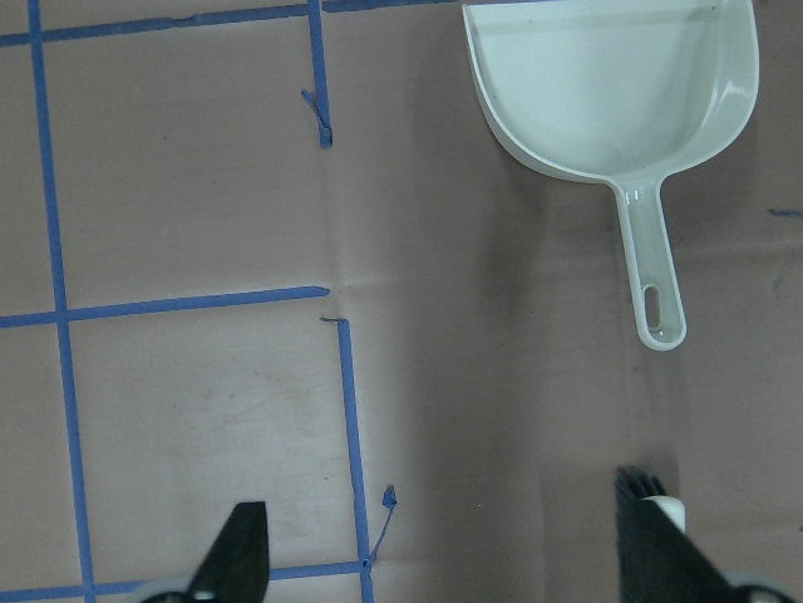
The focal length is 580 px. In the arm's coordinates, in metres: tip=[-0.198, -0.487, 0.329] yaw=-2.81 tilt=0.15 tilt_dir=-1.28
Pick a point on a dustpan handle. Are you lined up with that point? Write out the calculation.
Dustpan handle: at (648, 254)
Going straight down, the gripper lands at: (421, 385)
Gap right in the picture ≈ 0.165 m
Gap up in the picture ≈ 0.100 m
Picture right, in the arm's axes = (cos(yaw), sin(yaw)) = (cos(-2.81), sin(-2.81)) = (-0.946, -0.326)
Picture up, in the arm's axes = (-sin(yaw), cos(yaw)) = (0.326, -0.946)
Move = gap right × picture right + gap up × picture up = 0.165 × (-0.946, -0.326) + 0.100 × (0.326, -0.946) = (-0.123, -0.148) m
Target = tip + move = (-0.198, -0.487) + (-0.123, -0.148) = (-0.321, -0.635) m
Distance to move = √((-0.123)² + (-0.148)²) = 0.192 m
Lined up (within 0.02 m)? 0.192 ≥ 0.02, so no
